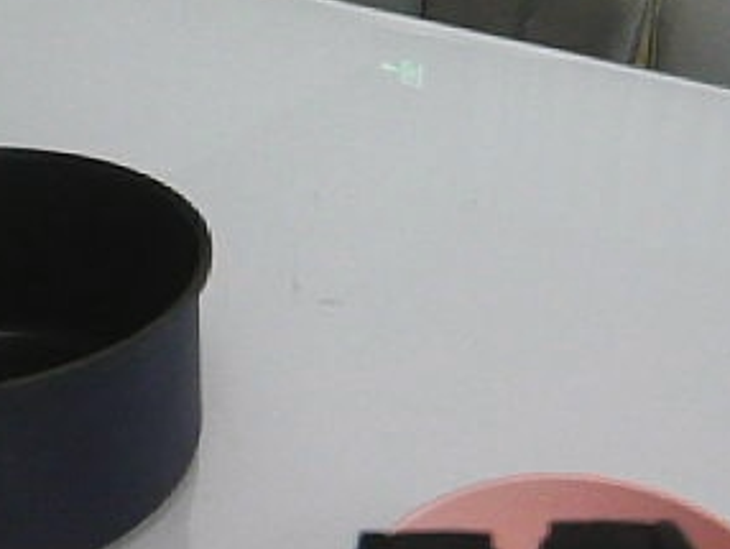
Q1. How far back from the lens is point <182, 473> (mm)? Answer in JSON.
A1. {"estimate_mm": 478}

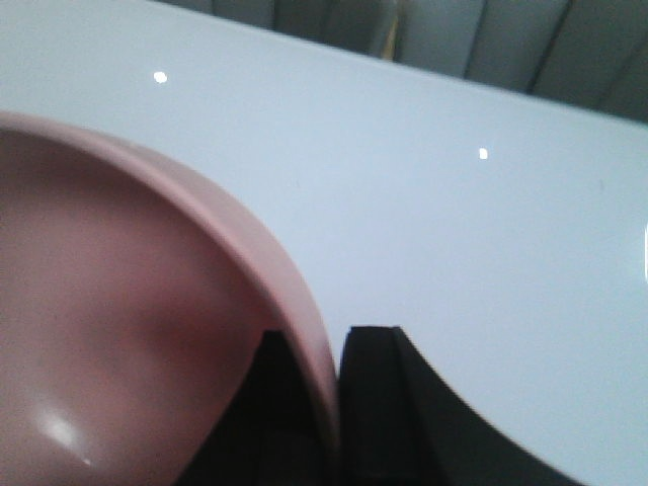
Q2. How far back from the lens is point <497, 403> (mm)? Answer in JSON.
A2. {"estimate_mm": 371}

